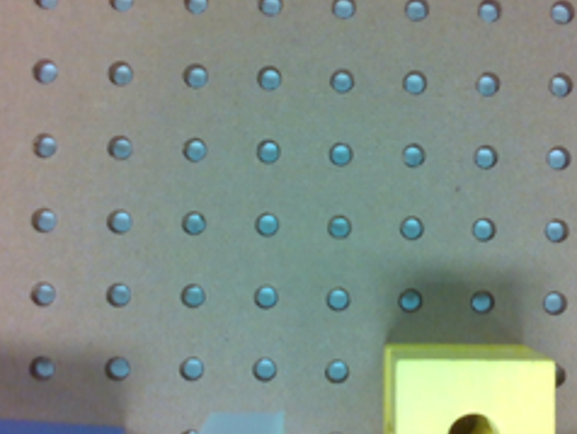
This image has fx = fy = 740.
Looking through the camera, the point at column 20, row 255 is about 253 mm away.
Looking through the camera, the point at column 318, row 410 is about 250 mm away.
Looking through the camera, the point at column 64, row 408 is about 251 mm away.
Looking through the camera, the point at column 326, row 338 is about 251 mm away.
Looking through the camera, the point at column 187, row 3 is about 257 mm away.
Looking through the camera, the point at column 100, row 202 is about 253 mm away.
